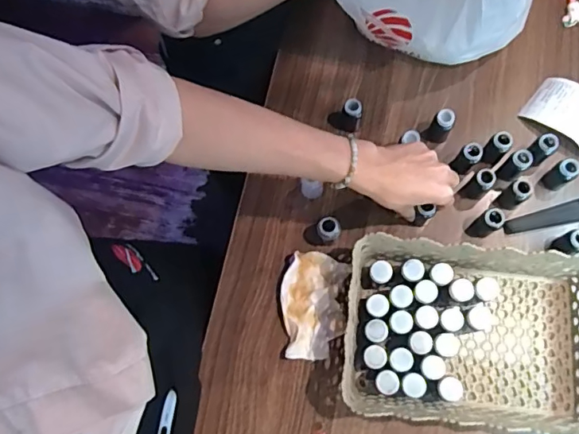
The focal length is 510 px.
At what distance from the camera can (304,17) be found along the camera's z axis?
2.479 ft

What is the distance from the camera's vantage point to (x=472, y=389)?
0.613 m

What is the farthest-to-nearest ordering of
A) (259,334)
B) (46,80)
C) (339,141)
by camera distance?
(259,334)
(339,141)
(46,80)

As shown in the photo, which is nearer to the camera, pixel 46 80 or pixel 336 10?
pixel 46 80

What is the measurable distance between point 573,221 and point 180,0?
55.8 cm

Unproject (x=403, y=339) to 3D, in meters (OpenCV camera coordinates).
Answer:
(0.133, 0.141, 0.590)

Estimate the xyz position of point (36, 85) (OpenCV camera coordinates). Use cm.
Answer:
(-15.8, -8.3, 32.0)

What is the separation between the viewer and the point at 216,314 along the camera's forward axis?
2.204 ft

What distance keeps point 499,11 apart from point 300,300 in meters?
0.435

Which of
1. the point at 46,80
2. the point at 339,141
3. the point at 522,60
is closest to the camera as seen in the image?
the point at 46,80

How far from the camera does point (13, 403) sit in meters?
0.318

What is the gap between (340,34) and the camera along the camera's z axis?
0.744 metres

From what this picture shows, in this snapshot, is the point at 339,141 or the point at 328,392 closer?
the point at 339,141

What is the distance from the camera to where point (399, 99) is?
2.370ft

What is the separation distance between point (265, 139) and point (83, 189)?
50.57 inches

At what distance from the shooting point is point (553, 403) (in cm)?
60.1

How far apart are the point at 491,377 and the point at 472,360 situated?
29mm

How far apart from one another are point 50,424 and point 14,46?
235 mm

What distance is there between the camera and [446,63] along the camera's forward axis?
73.0 cm

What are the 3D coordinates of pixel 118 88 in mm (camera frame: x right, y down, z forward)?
(-127, -97, 381)

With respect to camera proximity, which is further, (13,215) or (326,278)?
(326,278)

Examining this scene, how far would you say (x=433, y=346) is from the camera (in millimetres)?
578

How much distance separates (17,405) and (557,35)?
81.1 centimetres
